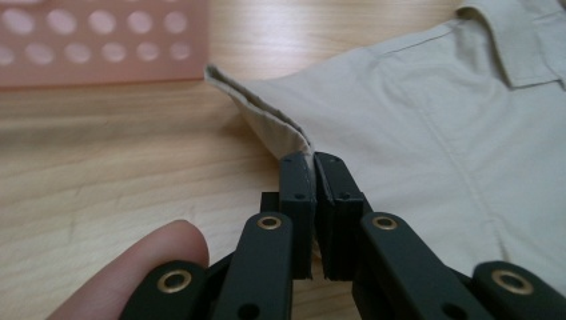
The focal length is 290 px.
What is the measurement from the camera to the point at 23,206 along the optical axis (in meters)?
0.116

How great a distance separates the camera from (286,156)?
0.341 ft

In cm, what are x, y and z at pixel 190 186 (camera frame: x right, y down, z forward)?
(-4.2, 1.2, 13.0)

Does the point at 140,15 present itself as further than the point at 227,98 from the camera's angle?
No

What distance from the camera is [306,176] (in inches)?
3.51

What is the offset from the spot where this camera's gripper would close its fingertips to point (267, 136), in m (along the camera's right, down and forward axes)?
(-0.016, -0.018, 0.016)

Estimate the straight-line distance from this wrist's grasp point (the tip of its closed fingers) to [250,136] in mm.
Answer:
49

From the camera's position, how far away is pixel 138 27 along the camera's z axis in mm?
130

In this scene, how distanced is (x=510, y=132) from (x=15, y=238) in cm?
25.2

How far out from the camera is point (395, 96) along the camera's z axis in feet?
0.597

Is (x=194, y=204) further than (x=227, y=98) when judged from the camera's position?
No

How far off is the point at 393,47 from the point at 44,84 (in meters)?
0.216

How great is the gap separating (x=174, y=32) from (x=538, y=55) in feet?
0.873

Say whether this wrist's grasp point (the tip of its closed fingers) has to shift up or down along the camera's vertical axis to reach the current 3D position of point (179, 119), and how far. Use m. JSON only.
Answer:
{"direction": "up", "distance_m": 0.029}

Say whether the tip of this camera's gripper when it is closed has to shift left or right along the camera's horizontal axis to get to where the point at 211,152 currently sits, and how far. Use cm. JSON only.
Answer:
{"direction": "left", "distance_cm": 4.4}

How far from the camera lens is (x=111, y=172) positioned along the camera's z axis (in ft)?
0.422

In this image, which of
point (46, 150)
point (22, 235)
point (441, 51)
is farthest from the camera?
point (441, 51)

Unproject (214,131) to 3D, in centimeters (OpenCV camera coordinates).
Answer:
(-3.5, -1.5, 14.8)

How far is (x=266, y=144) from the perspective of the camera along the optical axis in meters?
0.141

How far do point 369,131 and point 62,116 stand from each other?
0.520 feet

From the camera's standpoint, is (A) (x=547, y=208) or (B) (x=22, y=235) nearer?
(B) (x=22, y=235)

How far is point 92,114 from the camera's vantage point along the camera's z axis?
0.144 metres

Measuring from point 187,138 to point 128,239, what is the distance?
2.10 inches

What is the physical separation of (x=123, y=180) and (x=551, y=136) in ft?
0.788

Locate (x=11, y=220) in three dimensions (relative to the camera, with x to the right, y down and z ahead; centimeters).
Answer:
(-10.6, 2.4, 11.3)

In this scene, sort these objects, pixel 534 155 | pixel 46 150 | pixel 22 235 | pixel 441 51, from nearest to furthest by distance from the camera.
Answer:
pixel 22 235 → pixel 46 150 → pixel 534 155 → pixel 441 51

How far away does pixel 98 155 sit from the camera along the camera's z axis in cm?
13.2
